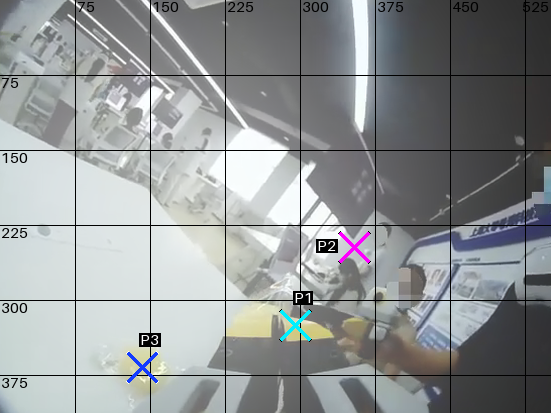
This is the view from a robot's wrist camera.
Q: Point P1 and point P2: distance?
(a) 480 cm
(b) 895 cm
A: a
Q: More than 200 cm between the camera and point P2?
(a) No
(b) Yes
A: b
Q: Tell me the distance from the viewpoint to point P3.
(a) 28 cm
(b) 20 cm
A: b
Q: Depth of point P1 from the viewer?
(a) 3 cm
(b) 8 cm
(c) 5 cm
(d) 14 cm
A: b
